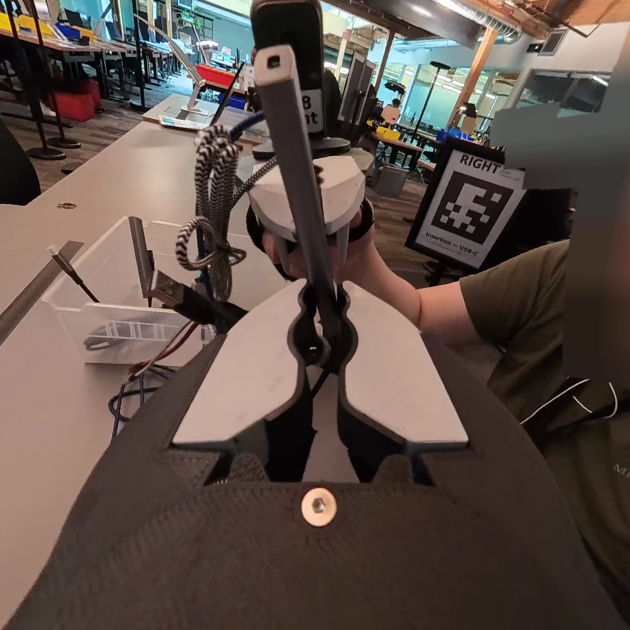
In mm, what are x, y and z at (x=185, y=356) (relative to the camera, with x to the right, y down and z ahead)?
(-161, 50, 377)

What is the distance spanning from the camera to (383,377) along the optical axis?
79 millimetres

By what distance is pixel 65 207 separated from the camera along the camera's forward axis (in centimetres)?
68.6

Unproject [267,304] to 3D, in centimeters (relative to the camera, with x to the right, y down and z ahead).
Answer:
(-1.8, -0.4, 11.0)

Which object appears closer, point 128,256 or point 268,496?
point 268,496

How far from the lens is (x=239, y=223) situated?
0.79 meters

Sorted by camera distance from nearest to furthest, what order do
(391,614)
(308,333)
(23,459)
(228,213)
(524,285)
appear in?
(391,614)
(308,333)
(228,213)
(23,459)
(524,285)

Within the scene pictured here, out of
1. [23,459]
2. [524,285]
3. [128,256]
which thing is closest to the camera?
[23,459]

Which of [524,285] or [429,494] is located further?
[524,285]

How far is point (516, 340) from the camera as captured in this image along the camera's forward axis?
0.41m

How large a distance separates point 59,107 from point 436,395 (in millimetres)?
4983

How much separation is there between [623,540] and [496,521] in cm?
40.3

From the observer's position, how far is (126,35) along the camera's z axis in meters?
4.83

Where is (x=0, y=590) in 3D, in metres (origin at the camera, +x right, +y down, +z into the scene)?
(-0.215, 0.188, 0.219)

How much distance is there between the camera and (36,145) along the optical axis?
267.5 centimetres

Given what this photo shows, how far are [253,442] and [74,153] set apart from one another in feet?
12.33

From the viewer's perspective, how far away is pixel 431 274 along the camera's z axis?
244.1 centimetres

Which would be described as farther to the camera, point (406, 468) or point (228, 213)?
point (228, 213)

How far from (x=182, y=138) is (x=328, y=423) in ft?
5.19

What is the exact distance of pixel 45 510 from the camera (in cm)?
25.5

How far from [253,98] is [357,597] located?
183.1cm

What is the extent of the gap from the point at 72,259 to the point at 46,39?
4.05m

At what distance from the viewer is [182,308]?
0.458 ft
